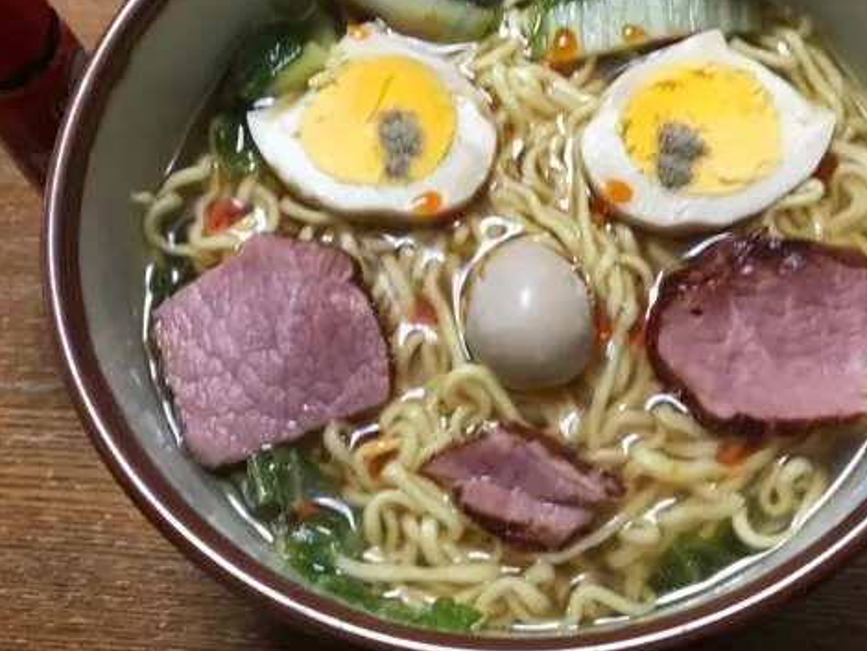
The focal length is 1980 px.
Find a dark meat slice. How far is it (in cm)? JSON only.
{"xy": [775, 332], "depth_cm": 41.6}
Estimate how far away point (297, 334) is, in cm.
41.8
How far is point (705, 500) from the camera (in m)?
0.411
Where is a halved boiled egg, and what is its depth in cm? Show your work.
Position in the image: (701, 139)
Endpoints: (581, 155), (834, 118)
Size in the image = sqrt((834 - 581)**2 + (155 - 118)**2) = 256 px
Physical size ~ 5.6 cm
Distance = focal length * physical size / size in the image = 1980 * 5.6 / 256 = 43.3 cm
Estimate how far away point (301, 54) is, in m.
0.442
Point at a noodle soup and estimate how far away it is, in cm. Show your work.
Position in the image: (613, 255)
Endpoints: (237, 504), (851, 72)
Size in the image = sqrt((851 - 237)**2 + (504 - 72)**2) = 751 px
Physical size ~ 16.2 cm
Distance = focal length * physical size / size in the image = 1980 * 16.2 / 751 = 42.7 cm
